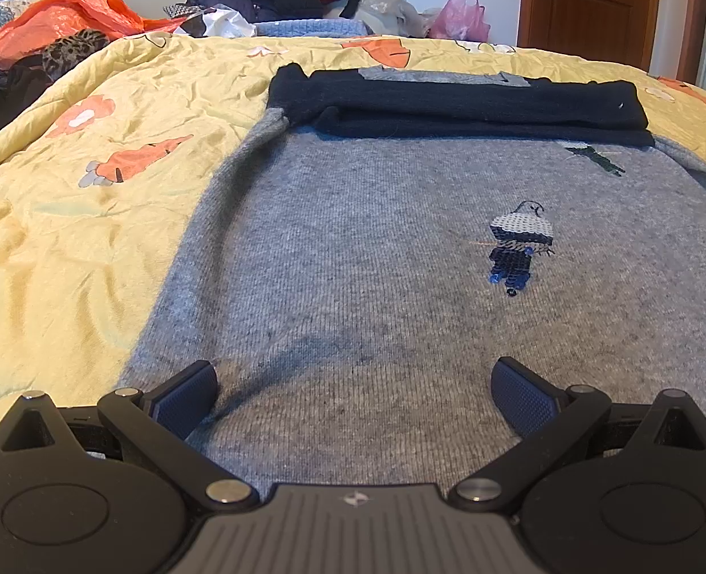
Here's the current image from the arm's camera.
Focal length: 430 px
[request] Depth to the spot at (202, 262), please. Answer in a sentence.
[reply] The spot at (202, 262) sits about 18.5 cm away.
[request] between the spot at (439, 114) and the spot at (147, 447) which is further from camera
Answer in a sentence.
[reply] That's the spot at (439, 114).
[request] how far away is the spot at (399, 235) from the camera in this shot
Tell me briefly.
[reply] Depth: 20.9 cm.
[request] What's the depth to the spot at (426, 258)? Tell me briefly.
[reply] Approximately 19.6 cm.
[request] Is the spot at (612, 213) or is the spot at (601, 15) the farther one from the camera? Tell me briefly.
[reply] the spot at (601, 15)
